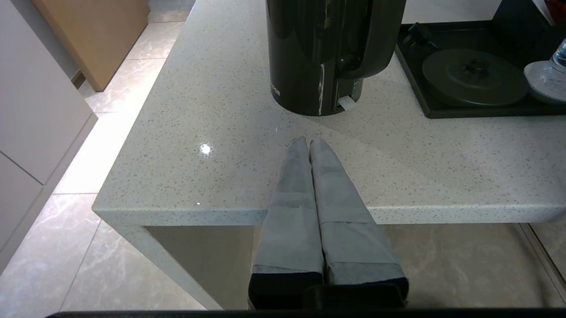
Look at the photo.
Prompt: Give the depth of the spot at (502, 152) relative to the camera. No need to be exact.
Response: ~35cm

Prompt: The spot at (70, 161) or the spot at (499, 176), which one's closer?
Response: The spot at (499, 176)

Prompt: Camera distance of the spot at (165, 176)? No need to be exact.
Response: ~35cm

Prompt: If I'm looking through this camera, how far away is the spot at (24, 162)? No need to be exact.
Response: ~142cm

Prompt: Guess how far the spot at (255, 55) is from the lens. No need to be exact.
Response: ~52cm

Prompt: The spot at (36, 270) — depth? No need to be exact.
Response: ~129cm

